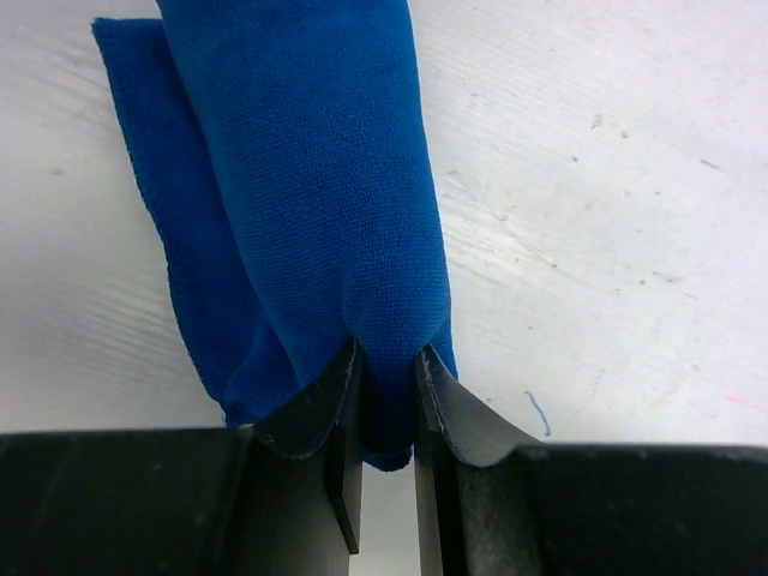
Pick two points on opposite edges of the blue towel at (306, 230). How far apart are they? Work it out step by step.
Actual size ≈ 9.9 cm
Edges: (166, 251), (437, 211)
Apparent size = sqrt((437 - 166)^2 + (251 - 211)^2) = 274 px
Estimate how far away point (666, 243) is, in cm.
22.2
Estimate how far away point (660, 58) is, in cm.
21.6
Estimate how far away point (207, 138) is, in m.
0.16
